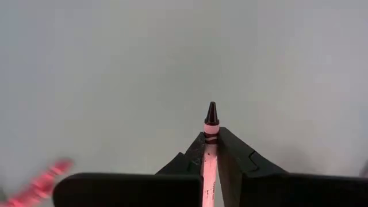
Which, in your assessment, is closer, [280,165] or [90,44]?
[90,44]

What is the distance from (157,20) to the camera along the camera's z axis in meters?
0.163

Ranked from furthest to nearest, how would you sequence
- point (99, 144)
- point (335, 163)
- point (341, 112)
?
point (335, 163) > point (341, 112) > point (99, 144)

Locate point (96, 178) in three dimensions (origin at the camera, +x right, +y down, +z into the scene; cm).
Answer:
(-1.7, 1.4, 3.5)

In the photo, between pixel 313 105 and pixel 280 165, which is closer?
pixel 313 105

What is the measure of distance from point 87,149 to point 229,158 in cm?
17.2

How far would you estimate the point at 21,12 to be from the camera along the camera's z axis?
14.8 centimetres

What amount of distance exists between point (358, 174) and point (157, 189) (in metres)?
0.327

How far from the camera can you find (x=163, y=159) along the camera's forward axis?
206 mm

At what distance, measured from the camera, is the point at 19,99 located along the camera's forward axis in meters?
0.168

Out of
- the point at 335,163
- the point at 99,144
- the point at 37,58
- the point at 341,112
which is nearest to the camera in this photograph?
the point at 37,58

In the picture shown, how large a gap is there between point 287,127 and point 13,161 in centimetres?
29.4

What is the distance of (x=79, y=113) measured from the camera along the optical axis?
17.9cm

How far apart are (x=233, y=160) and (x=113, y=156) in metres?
0.165

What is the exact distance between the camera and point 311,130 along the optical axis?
0.218m

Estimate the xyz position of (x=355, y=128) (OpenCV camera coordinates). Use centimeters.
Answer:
(20.7, 2.8, 22.4)

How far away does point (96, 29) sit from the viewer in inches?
6.26

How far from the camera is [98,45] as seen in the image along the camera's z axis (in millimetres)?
163

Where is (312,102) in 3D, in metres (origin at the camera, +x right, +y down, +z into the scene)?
(0.142, -0.003, 0.207)

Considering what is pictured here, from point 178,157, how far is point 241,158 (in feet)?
0.077

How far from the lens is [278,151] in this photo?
222mm

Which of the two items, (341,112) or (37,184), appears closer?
(37,184)

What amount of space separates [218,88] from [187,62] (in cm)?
4.1
